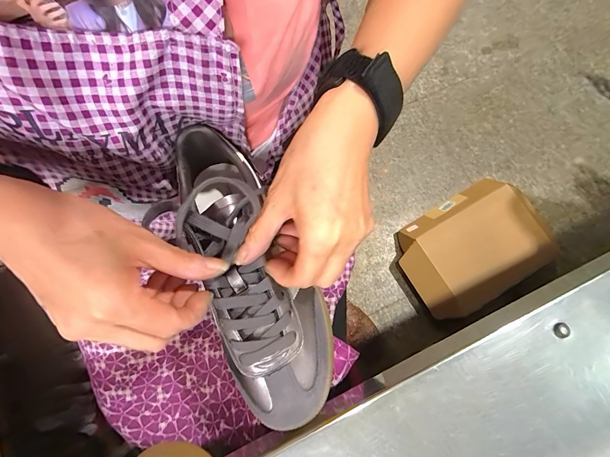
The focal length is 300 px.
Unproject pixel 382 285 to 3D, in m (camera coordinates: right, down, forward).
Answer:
(0.248, 0.181, 0.972)

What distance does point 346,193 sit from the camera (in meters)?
0.182

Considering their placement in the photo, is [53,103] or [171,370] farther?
[171,370]

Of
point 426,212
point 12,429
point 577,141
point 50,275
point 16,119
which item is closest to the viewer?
point 50,275

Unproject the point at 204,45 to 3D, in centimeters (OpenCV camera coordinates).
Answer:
(-6.0, -11.0, 18.3)

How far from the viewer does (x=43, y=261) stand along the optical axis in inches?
6.22

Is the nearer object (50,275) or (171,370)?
(50,275)

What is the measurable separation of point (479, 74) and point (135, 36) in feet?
4.177

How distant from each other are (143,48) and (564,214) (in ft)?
4.262

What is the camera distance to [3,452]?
1.572 ft

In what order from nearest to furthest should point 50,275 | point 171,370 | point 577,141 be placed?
point 50,275, point 171,370, point 577,141

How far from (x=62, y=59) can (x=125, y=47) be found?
0.035m

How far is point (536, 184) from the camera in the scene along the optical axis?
1.065 m

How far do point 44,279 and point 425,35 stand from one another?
0.286m

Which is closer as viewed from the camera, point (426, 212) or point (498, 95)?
point (426, 212)

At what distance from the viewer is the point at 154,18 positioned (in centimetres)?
17.8

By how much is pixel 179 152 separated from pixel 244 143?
0.186ft

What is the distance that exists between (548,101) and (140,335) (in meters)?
1.525

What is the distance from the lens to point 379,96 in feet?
0.609

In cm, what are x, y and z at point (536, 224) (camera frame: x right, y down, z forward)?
(68.7, -1.3, 90.4)

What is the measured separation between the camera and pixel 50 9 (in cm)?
16.5

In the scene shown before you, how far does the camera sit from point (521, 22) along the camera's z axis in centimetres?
124.7

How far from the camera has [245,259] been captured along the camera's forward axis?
8.44 inches
